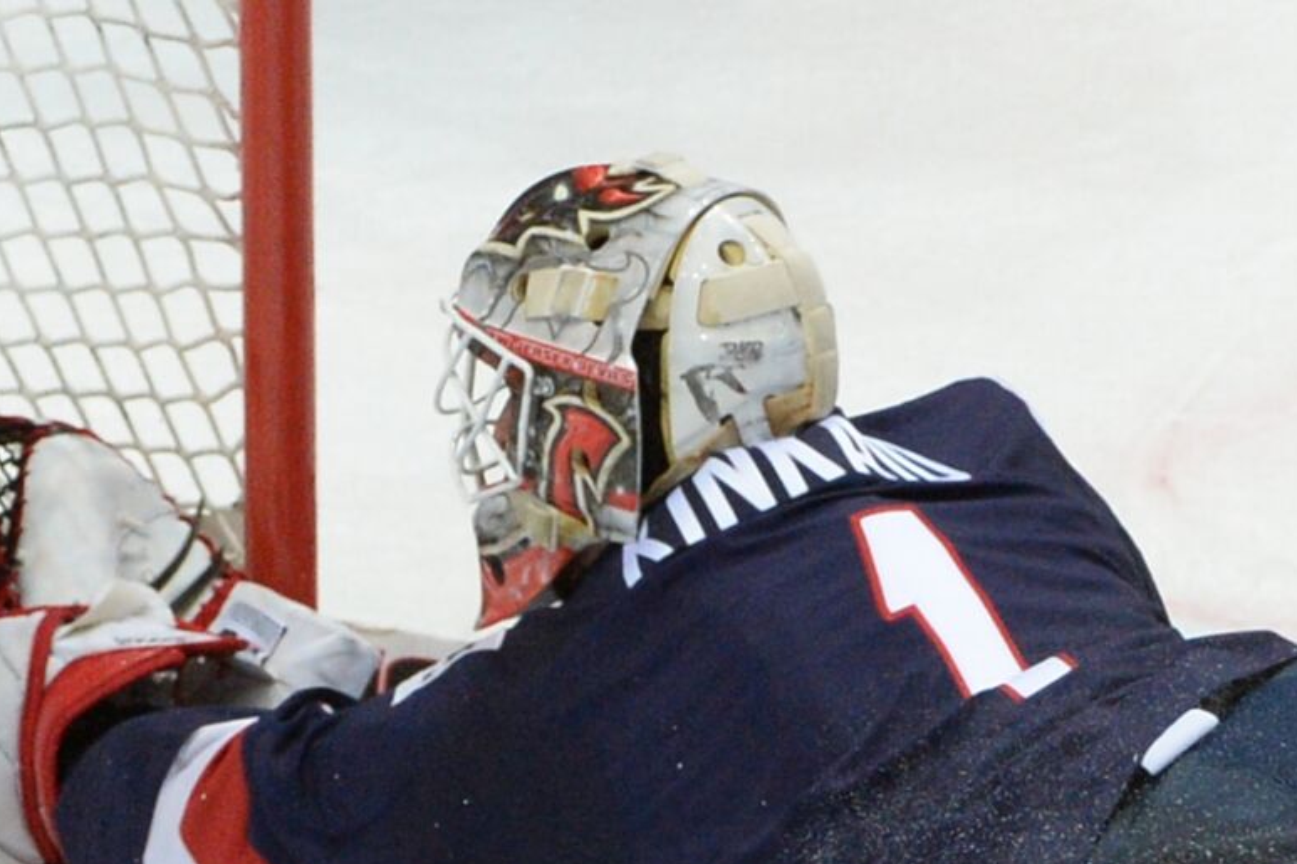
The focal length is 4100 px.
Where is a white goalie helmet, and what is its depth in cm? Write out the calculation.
Position in the image: (618, 358)
Edges: (482, 621), (759, 193)
Apparent size = √((759 - 482)² + (621 - 193)²) = 510 px
Actual size ≈ 31.9 cm
Depth = focal length · actual size / apparent size = 4100 · 31.9 / 510 = 256.5 cm
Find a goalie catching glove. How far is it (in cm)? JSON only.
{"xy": [26, 634], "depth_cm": 291.9}
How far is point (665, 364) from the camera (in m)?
2.562
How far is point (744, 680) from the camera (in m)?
2.461
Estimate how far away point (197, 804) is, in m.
2.733
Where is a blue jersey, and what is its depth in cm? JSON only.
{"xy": [695, 765], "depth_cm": 246.9}
